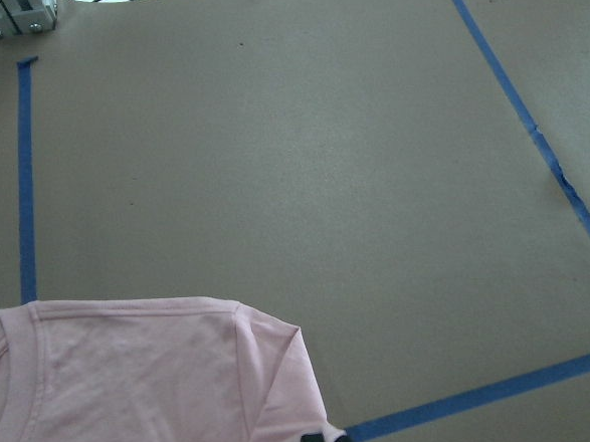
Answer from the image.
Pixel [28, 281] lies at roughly 12 inches from the camera.
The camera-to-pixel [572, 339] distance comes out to 12 inches.
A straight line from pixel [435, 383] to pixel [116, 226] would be 9 inches long.
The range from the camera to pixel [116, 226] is 13 inches.
